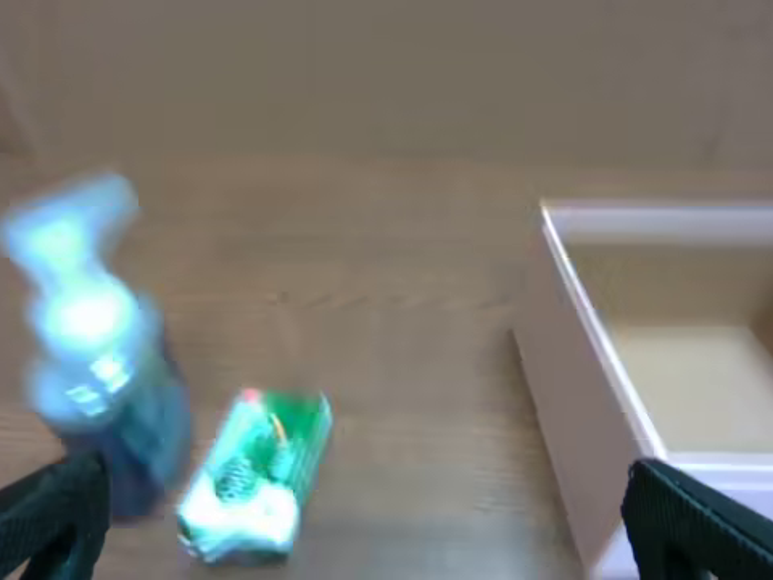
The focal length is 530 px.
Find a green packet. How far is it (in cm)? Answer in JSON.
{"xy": [239, 508], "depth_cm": 25.6}
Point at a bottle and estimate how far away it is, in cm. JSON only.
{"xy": [107, 395], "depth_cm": 22.7}
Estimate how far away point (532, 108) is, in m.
0.577
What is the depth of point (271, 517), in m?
0.254
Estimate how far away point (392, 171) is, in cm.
60.6
